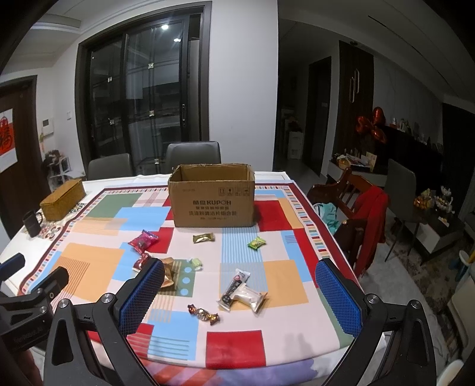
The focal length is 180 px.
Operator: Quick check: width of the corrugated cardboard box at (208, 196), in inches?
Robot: 9.0 in
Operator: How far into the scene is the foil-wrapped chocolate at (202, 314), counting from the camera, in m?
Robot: 0.287 m
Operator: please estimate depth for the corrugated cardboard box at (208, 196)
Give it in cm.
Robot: 48.2 cm
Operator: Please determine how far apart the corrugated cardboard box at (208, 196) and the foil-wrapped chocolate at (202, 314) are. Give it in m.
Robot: 0.296 m
